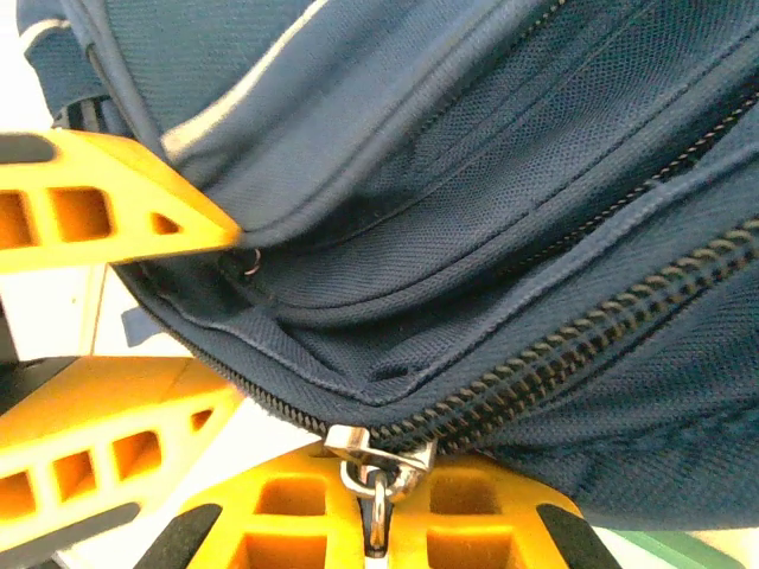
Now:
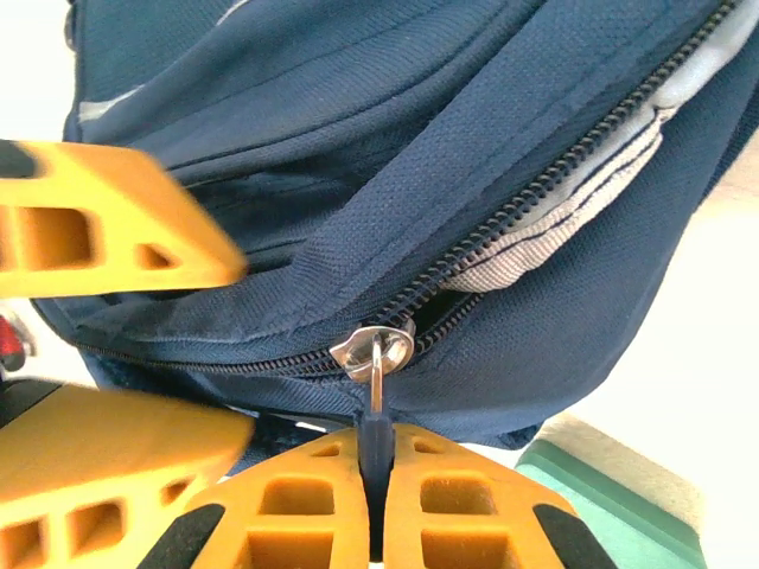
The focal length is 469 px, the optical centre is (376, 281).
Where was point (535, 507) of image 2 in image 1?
on the gripper
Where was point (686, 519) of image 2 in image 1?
[731, 558]
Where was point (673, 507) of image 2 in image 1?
[714, 545]
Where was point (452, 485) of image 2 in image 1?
moved
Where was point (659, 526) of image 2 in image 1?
out of view
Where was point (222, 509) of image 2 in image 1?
on the gripper
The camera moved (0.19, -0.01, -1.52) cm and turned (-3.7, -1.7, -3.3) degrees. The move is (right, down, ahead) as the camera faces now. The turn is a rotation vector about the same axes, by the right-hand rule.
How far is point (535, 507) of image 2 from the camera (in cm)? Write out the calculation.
Same point in image 1: it moves with the camera, so can't triangulate
Depth ≈ 6.3 cm
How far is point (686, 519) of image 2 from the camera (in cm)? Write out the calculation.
Same point in image 1: (731, 558)
Lens distortion: small
Corrected for the turn = (731, 558) rotated by (3.7, 1.7, 3.3) degrees = (724, 544)
Shift in x = 724 − 686 = 38 px
Pixels from centre = 724 − 376 = 348 px
Depth = (focal length × move right − pixels from centre × move ahead) ÷ shift = (469 × 0.19 − 348 × (-1.52)) ÷ 38 = (89.11 − (-528.96)) ÷ 38 = 618.07 ÷ 38 = 16.3 cm
